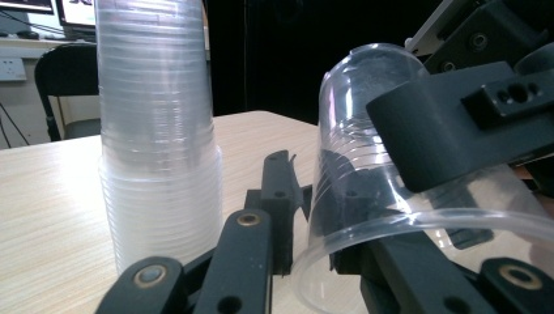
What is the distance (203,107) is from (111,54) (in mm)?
49

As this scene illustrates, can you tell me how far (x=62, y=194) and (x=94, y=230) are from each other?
0.280 feet

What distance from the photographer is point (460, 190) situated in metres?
0.066

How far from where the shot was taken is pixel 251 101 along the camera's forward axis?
4.513 ft

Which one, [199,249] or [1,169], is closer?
[199,249]

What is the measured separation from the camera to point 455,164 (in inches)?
1.89

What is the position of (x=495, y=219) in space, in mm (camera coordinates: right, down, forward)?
(47, 13, 61)

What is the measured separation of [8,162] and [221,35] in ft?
3.618

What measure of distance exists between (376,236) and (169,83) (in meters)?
0.119

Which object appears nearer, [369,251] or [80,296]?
[369,251]

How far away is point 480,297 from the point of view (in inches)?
1.98

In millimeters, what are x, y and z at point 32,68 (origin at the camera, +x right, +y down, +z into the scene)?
(-975, -352, 1120)

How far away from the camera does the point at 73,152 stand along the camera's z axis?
393 mm

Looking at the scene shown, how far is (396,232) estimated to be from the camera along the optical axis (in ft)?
0.216

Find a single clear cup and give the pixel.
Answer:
(365, 190)

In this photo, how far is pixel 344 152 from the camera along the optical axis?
0.294 feet

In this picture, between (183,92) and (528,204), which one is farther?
(183,92)

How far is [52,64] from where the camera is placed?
0.823 metres
